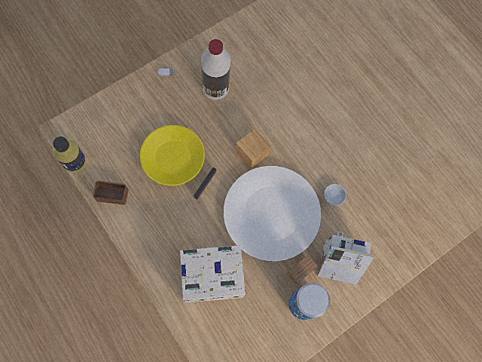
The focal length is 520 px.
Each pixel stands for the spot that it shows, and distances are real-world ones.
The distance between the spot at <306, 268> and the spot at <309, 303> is 113 mm.
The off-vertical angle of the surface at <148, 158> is 57°.
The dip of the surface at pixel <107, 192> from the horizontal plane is 0°.
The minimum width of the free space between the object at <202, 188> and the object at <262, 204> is 50 mm.
